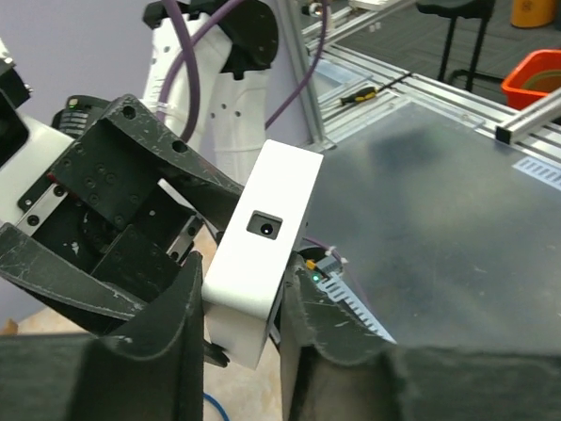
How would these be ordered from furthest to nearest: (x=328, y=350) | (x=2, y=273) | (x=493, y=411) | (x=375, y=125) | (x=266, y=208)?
(x=375, y=125) → (x=2, y=273) → (x=266, y=208) → (x=328, y=350) → (x=493, y=411)

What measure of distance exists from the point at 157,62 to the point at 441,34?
116.23 inches

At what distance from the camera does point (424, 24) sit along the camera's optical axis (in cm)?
305.1

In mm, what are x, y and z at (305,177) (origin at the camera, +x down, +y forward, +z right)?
(-11, 144, 8)

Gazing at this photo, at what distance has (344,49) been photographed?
3.893ft

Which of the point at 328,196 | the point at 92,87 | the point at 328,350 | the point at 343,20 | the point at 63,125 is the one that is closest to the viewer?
the point at 328,350

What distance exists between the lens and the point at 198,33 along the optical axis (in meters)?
0.359

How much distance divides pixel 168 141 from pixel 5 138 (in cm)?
8.0

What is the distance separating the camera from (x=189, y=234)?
25.9 cm

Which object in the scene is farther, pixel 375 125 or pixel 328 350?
pixel 375 125

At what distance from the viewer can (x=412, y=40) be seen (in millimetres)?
2916

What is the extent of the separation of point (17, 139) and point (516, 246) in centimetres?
59.9

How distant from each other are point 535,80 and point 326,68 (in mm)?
874

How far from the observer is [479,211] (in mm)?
638

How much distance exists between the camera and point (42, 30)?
56.3 cm

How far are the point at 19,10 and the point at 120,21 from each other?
13.8 cm

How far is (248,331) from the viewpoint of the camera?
130mm

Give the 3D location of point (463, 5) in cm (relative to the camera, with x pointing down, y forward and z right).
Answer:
(-83.1, 170.4, 73.8)

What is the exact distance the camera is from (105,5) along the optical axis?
584mm

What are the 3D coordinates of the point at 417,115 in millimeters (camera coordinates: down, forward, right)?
(-195, 860, 279)

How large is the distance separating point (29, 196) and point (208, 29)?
0.237 metres

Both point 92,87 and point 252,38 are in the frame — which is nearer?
point 252,38

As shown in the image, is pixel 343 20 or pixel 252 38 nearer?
pixel 252 38
